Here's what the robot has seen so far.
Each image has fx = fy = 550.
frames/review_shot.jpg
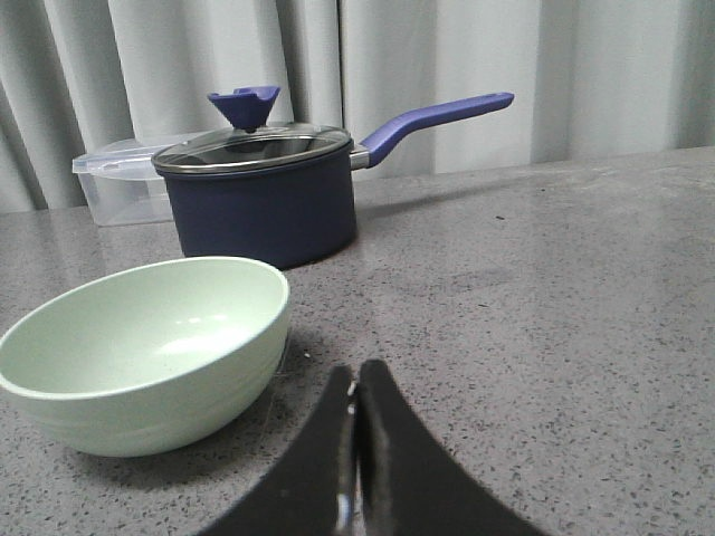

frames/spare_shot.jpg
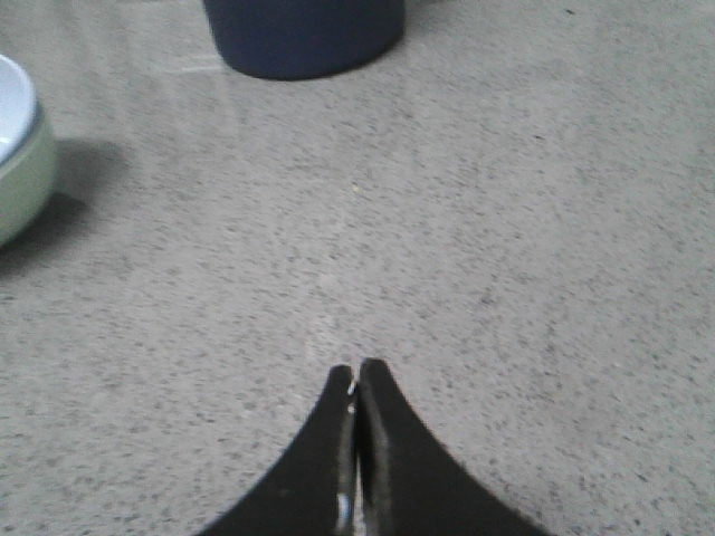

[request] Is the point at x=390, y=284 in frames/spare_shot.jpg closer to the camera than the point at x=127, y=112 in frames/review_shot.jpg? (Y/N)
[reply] Y.
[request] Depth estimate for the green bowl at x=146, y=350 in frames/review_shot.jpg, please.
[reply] 318 mm.
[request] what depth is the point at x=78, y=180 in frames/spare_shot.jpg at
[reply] 357 mm.
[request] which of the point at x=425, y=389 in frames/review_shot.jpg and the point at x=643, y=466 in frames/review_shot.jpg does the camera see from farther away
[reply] The point at x=425, y=389 in frames/review_shot.jpg.
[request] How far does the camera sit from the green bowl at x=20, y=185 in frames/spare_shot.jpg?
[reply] 288 mm.
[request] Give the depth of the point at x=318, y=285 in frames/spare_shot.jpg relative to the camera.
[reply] 275 mm.
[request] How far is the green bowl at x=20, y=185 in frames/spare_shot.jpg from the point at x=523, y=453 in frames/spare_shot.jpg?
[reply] 273 mm.
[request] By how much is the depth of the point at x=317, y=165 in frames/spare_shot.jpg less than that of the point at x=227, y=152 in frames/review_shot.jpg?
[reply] 97 mm.
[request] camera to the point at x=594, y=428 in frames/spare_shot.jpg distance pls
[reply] 211 mm.
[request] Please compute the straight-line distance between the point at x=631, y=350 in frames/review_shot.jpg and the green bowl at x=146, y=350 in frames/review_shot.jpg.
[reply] 266 mm.
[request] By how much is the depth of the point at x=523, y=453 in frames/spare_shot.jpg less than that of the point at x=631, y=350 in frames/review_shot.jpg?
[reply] 82 mm.
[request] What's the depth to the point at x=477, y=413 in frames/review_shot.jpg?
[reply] 255 mm.
